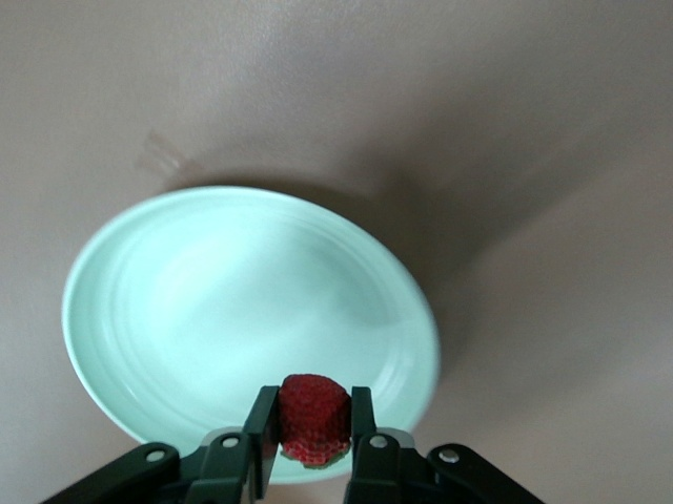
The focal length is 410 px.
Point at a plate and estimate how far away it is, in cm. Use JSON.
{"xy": [211, 293], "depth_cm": 22.0}
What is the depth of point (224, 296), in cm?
22.0
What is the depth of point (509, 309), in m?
0.223
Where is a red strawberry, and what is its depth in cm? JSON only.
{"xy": [313, 404], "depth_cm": 14.4}
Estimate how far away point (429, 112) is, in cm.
17.9
